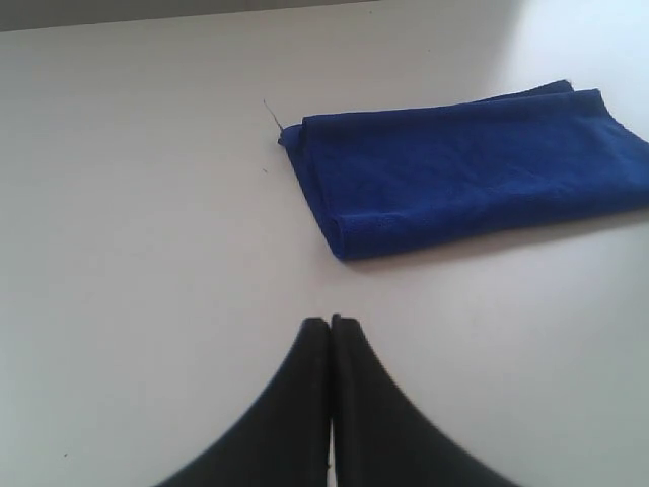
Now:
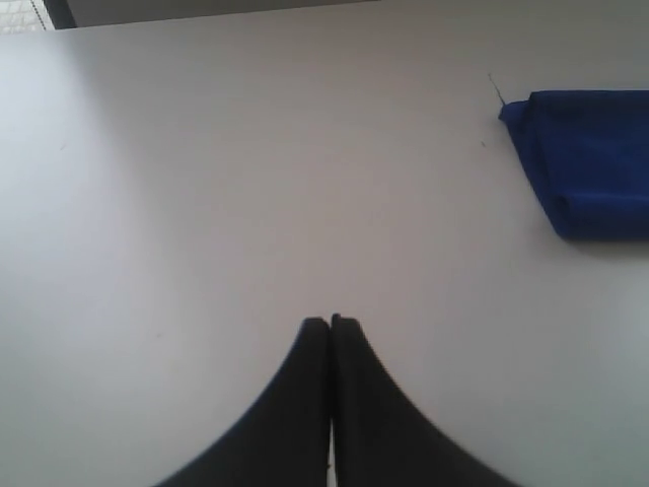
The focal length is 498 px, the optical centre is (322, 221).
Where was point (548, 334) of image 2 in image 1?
hidden
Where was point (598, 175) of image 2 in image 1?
[365, 194]
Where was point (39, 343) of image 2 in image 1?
out of view
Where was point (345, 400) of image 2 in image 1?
on the gripper
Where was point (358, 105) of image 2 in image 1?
[133, 136]
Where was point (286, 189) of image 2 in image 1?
[45, 242]
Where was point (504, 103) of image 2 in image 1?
[282, 128]
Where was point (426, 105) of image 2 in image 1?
[207, 132]
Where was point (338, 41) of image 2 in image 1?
[108, 64]
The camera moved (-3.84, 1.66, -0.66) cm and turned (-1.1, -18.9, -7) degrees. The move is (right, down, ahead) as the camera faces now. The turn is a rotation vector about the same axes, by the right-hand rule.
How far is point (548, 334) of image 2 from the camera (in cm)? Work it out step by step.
In image 1: hidden, so can't triangulate
Estimated depth ≈ 27.4 cm
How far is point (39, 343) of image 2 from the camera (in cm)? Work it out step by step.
In image 1: out of view, so can't triangulate
Estimated depth ≈ 28.9 cm
